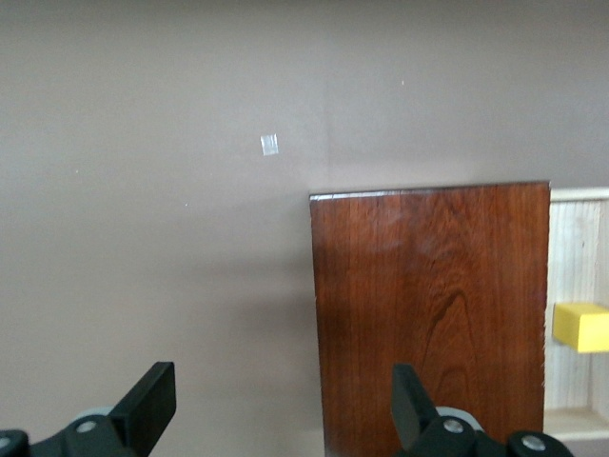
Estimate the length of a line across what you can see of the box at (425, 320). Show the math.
Real span ~ 25.1 cm
Edge pixels: (318, 327), (544, 313)
Span in pixels = sqrt((544 - 318)**2 + (327 - 313)**2) = 226 px
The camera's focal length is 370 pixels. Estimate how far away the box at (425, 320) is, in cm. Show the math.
Depth = focal length * real span / span in pixels = 370 * 25.1 / 226 = 41.1 cm
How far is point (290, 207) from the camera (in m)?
0.596
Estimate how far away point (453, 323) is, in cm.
40.6
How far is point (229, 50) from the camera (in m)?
0.563
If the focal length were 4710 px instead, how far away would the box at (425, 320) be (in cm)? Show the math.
Depth = focal length * real span / span in pixels = 4710 * 25.1 / 226 = 523.1 cm
